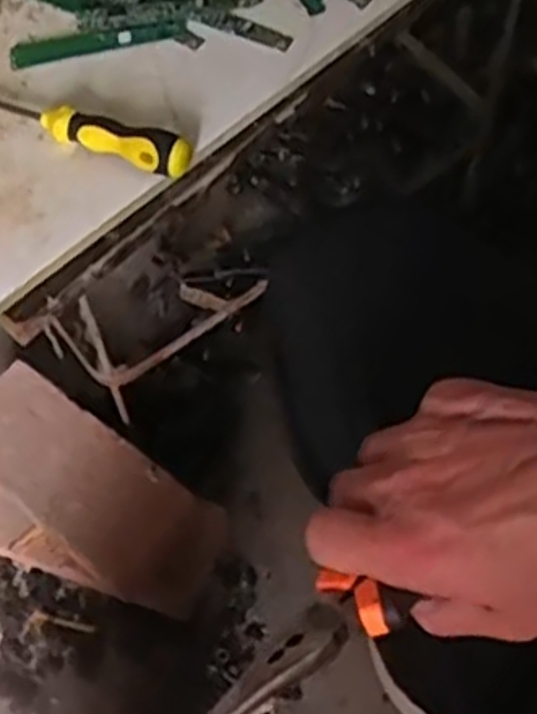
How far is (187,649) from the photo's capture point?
2.596ft

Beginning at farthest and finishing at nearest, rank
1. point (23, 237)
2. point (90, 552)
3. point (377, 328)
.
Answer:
point (90, 552) > point (377, 328) > point (23, 237)

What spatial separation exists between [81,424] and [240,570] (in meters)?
0.187

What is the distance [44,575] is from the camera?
0.817 m

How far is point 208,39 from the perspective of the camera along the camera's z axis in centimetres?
53.1

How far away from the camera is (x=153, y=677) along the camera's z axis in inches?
30.55

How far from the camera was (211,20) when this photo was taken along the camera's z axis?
534 millimetres

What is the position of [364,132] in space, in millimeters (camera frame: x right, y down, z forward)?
(97, -230, 988)

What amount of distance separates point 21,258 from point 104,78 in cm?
12.0

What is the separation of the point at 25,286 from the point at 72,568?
1.305 feet

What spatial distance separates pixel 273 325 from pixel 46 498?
1.104 feet

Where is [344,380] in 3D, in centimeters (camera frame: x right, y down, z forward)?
(4.0, 1.3, 51.6)

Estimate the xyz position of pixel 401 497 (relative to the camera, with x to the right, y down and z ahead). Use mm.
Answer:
(47, 50, 343)

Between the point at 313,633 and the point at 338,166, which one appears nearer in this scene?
the point at 313,633

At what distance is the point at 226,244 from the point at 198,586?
0.340 metres

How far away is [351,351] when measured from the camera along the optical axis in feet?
1.701

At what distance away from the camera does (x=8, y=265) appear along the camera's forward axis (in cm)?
46.4

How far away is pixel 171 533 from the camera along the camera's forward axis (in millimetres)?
771

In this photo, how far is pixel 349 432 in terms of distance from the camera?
51.2 centimetres

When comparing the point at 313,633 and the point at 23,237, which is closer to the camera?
the point at 313,633

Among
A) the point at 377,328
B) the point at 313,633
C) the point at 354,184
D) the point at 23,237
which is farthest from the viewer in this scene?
the point at 354,184

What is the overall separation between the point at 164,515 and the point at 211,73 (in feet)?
1.245

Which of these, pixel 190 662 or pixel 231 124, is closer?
pixel 231 124
